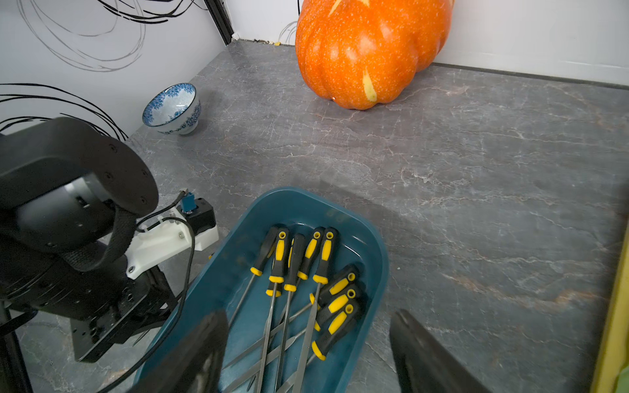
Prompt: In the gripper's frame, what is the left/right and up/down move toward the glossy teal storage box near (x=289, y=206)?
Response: Left by 2.6 cm, then down by 5.1 cm.

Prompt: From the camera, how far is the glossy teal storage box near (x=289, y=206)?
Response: 28.4 cm.

